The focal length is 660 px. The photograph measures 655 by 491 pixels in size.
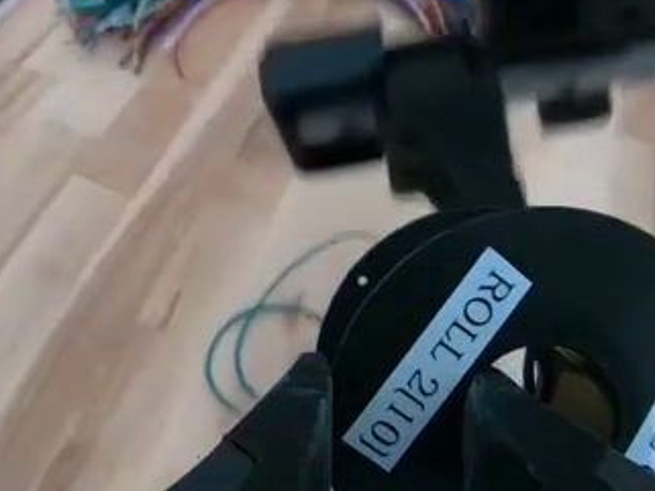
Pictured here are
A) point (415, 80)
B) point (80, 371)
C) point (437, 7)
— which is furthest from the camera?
point (437, 7)

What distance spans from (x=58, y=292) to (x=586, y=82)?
1.042 feet

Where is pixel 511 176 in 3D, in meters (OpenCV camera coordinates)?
(0.046, -0.017, 0.165)

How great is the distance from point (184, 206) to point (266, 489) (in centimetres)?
38.7

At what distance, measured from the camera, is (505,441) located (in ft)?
0.250

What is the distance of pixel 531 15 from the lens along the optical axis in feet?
0.554

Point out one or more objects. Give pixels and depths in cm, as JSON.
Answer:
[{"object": "black spool", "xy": [607, 292], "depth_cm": 10.5}]

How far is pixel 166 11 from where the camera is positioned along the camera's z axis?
535 millimetres

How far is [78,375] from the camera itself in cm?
36.0

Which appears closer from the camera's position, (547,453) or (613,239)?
(547,453)

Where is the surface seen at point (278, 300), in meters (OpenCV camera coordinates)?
(-0.030, 0.034, 0.404)

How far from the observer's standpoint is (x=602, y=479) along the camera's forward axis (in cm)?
6.5

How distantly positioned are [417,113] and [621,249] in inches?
2.76

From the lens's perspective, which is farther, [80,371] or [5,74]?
[5,74]

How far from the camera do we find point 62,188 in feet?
1.414

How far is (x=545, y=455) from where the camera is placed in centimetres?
7.1

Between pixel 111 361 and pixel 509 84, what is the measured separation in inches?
10.92

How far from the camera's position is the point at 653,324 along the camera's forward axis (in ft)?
0.349
